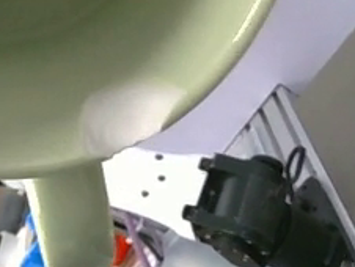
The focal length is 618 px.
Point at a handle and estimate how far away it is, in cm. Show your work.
Location: (73, 215)
Edges: (37, 230), (109, 215)
Span in the image = √((109 − 37)² + (230 − 215)²) = 74 px
Actual span ≈ 1.4 cm
Distance = focal length × actual span ÷ span in the image = 618 × 1.4 ÷ 74 = 11.7 cm
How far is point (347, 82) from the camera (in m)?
0.71
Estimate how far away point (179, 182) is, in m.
0.53
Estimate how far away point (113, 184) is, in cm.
53.4
